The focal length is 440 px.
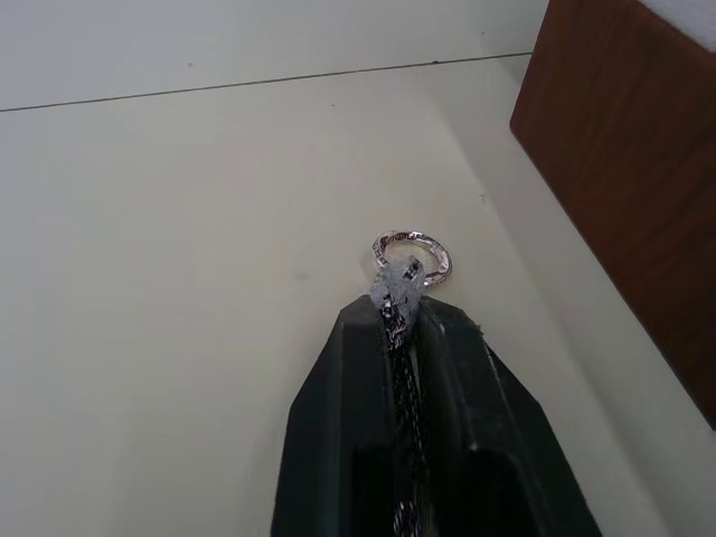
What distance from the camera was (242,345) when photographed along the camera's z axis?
9.8 centimetres

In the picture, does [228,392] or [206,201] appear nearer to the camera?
[228,392]

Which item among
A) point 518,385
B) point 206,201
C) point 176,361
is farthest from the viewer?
point 206,201

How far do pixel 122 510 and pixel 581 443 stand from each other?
0.286 ft

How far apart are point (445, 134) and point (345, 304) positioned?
7.5cm

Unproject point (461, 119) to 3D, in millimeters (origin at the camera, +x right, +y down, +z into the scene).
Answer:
(36, -51, 151)

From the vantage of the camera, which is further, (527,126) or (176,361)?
(527,126)

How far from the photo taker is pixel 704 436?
0.087 m

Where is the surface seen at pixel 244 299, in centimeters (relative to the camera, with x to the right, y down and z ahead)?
(-2.7, 0.8, 10.5)

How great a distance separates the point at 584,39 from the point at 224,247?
106mm

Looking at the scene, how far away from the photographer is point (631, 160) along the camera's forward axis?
101mm

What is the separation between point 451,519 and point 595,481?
3.6 centimetres

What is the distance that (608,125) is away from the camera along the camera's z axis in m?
0.106

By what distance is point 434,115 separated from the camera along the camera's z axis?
6.01 inches

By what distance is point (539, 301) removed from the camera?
0.106 meters

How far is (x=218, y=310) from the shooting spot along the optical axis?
104 millimetres

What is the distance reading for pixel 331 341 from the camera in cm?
7.9

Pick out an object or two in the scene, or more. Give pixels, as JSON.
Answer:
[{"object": "chain", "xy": [394, 324]}]
